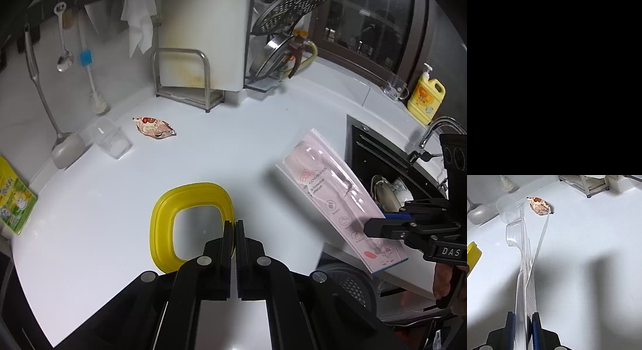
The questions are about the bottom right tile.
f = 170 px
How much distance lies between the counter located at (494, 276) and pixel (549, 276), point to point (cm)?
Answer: about 13.8 cm
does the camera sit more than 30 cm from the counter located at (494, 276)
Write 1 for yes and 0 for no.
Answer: 1
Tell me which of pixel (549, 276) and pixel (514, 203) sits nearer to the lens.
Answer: pixel (549, 276)
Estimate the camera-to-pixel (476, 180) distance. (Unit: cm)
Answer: about 50.1 cm
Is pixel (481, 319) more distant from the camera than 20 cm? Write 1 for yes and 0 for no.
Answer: 1
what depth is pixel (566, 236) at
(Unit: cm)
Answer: about 37.4 cm
